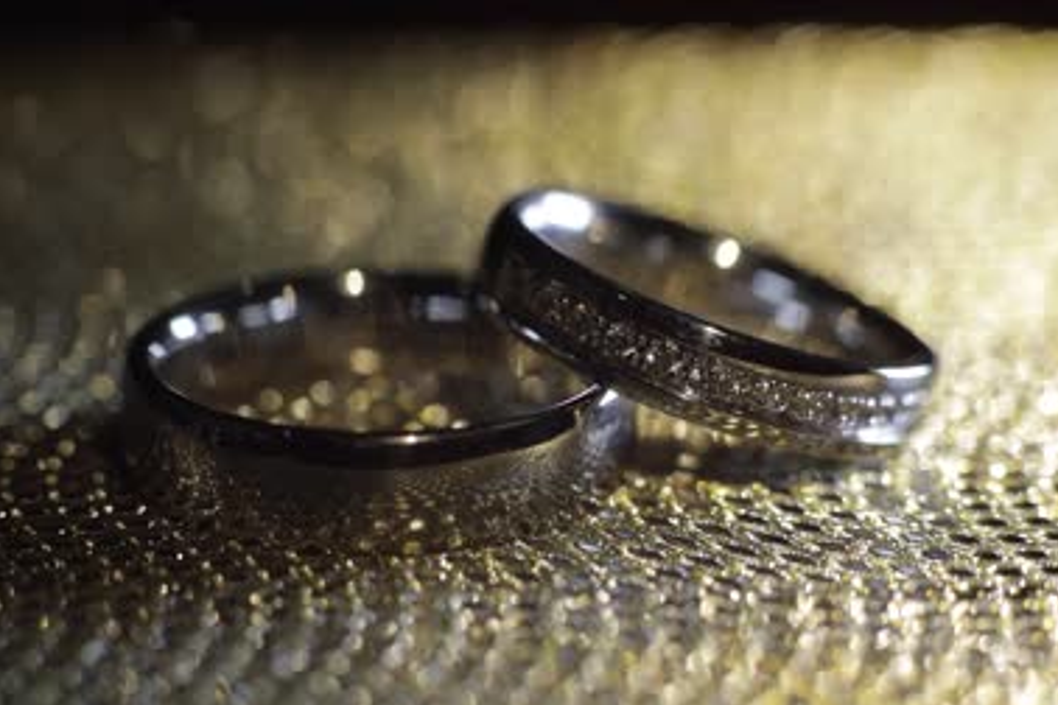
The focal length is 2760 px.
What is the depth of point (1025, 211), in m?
0.145
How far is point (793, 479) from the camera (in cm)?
11.2
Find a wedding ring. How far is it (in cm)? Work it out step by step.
Location: (365, 412)
Edges: (130, 373), (617, 446)
Span in pixels = sqrt((617 - 130)^2 + (446 - 373)^2) = 492 px
True span: about 2.1 cm
Distance = focal length * true span / span in pixels = 2760 * 2.1 / 492 = 11.8 cm
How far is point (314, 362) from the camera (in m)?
0.126
